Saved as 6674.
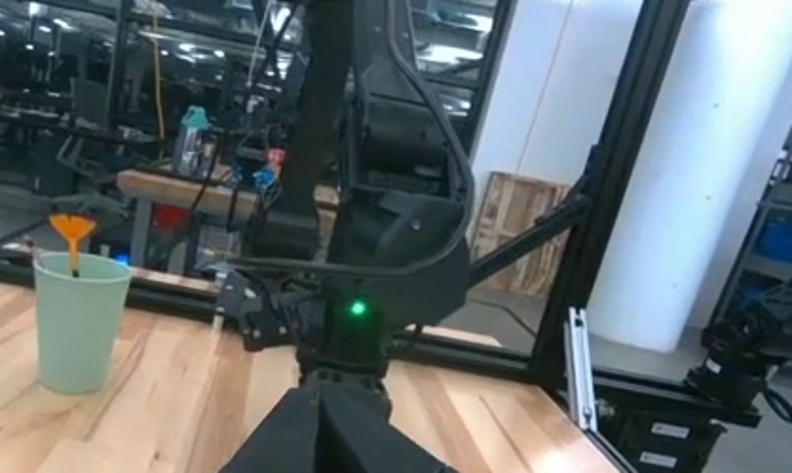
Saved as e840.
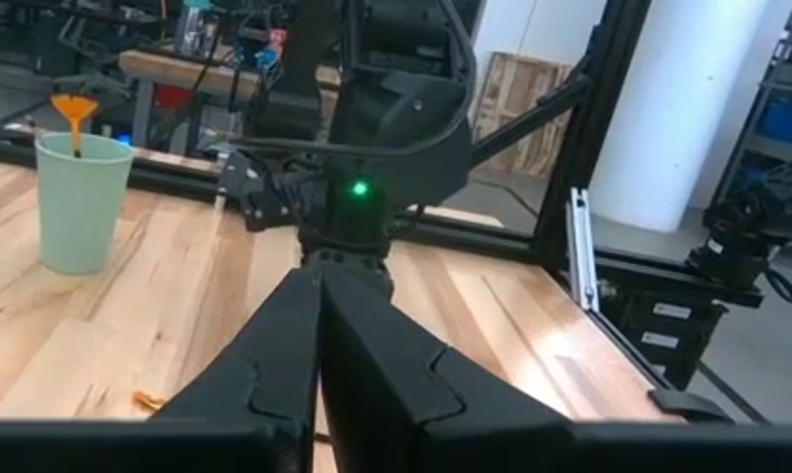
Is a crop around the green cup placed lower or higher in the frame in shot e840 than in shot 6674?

higher

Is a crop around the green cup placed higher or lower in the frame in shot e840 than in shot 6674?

higher

